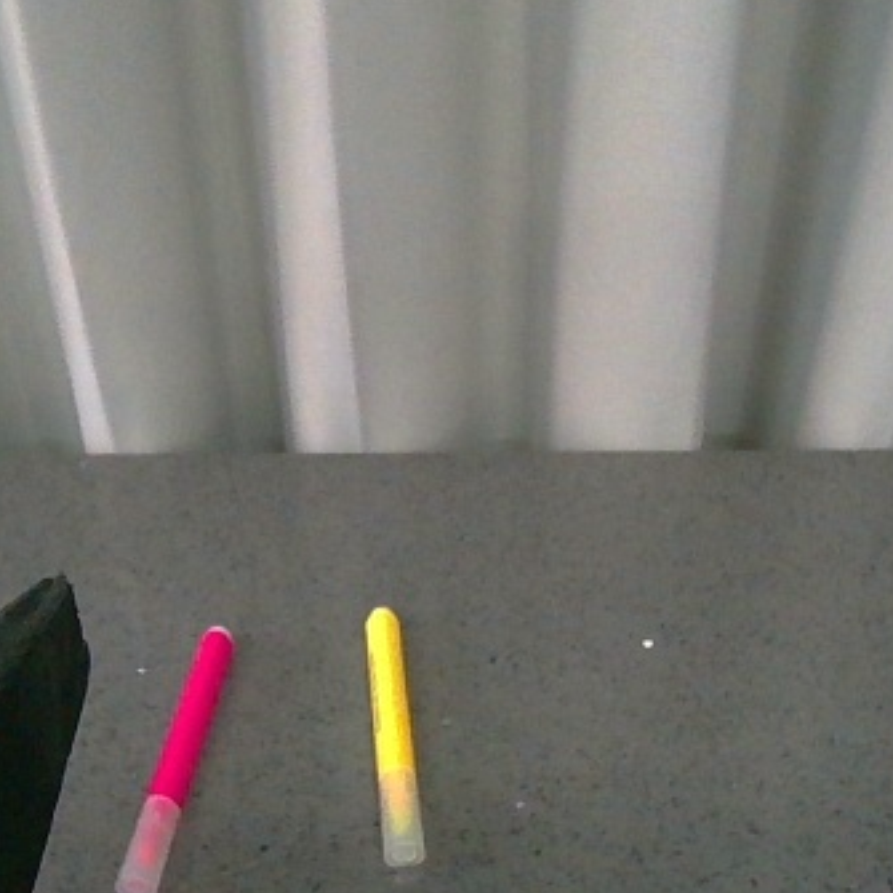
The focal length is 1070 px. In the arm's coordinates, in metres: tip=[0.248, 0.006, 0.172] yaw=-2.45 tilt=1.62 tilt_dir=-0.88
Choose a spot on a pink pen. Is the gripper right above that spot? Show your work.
Pink pen: at (179, 750)
Where the gripper would land: below the picture
Error right in the picture ~ -0.114 m
Error up in the picture ~ 0.240 m
Picture right, in the arm's axes = (cos(yaw), sin(yaw)) = (cos(-2.45), sin(-2.45)) = (-0.770, -0.638)
Picture up, in the arm's axes = (-sin(yaw), cos(yaw)) = (0.638, -0.770)
Move = error right * picture right + error up * picture up = -0.114 * (-0.770, -0.638) + 0.240 * (0.638, -0.770) = (0.241, -0.112) m
New position = tip + move = (0.248, 0.006) + (0.241, -0.112) = (0.489, -0.106) m
Distance to move = sqrt(0.241**2 + (-0.112)**2) = 0.266 m
Lined up (within 0.02 m)? 0.266 >= 0.02, so no
